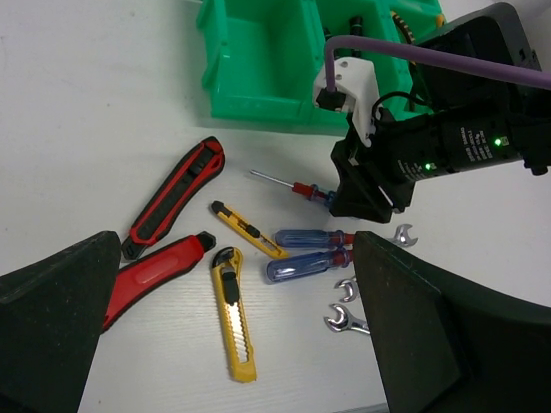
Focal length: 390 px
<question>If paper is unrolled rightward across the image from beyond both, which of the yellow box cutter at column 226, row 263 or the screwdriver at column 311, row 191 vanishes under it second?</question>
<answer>the screwdriver</answer>
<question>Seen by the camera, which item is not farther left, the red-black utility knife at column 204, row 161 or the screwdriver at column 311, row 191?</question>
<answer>the screwdriver</answer>
